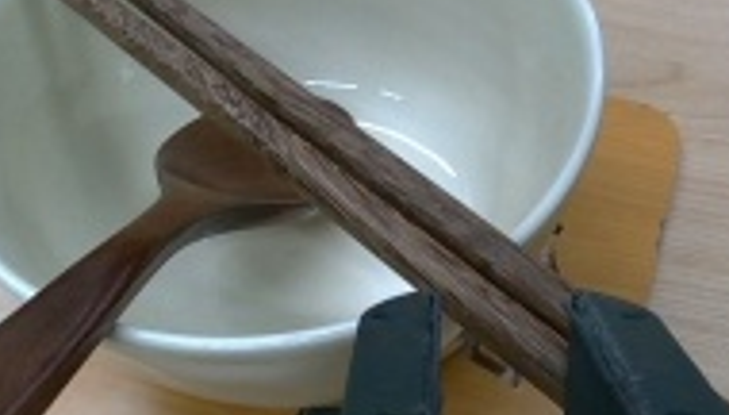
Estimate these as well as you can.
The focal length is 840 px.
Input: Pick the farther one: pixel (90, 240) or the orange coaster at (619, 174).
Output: orange coaster at (619, 174)
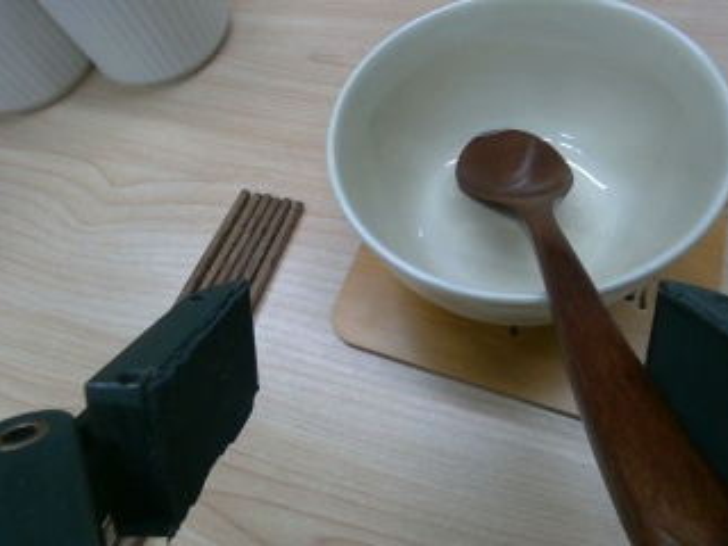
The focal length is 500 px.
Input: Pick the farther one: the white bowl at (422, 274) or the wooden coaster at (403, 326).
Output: wooden coaster
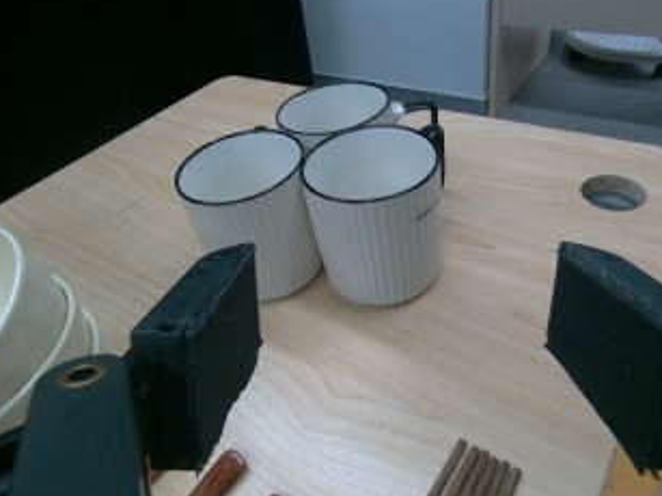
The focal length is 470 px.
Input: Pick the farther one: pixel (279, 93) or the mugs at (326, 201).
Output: pixel (279, 93)
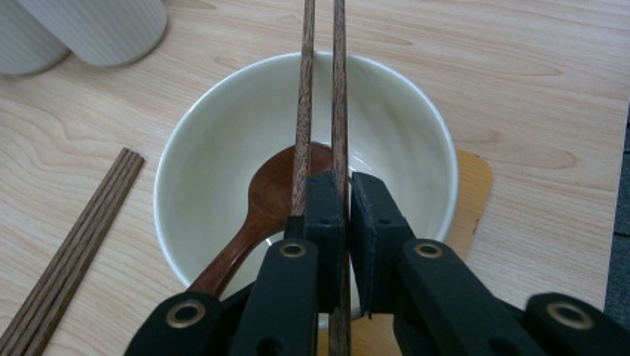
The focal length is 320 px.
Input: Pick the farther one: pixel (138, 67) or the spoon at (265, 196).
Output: pixel (138, 67)
